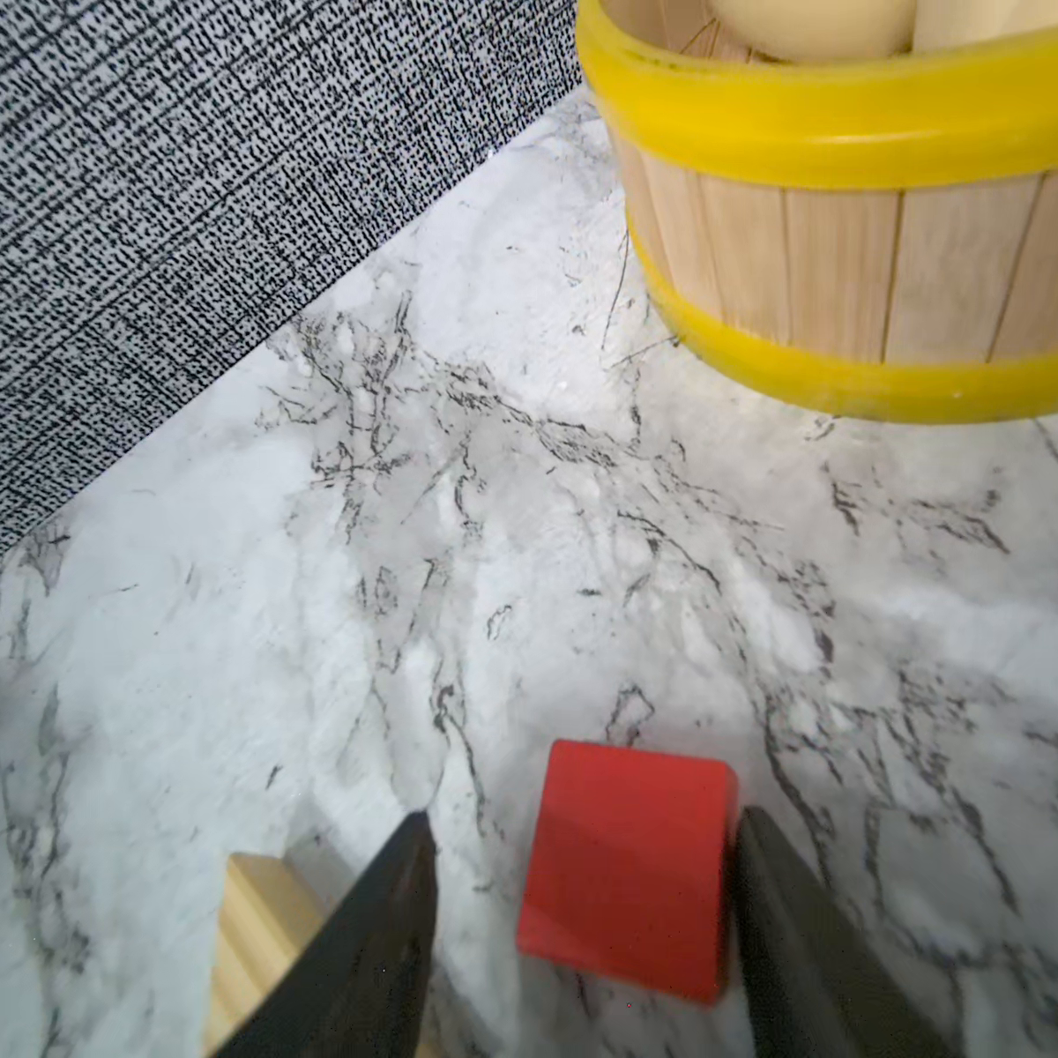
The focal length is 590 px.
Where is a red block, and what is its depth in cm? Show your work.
Location: (626, 901)
Endpoints: (531, 856), (725, 884)
Size in pixels = sqrt((725 - 531)^2 + (884 - 856)^2) = 196 px
Real size ≈ 3.0 cm
Depth = focal length * real size / size in pixels = 590 * 3.0 / 196 = 9.0 cm
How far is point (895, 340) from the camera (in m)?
0.11
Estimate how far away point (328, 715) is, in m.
0.14
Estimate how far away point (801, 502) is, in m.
0.13
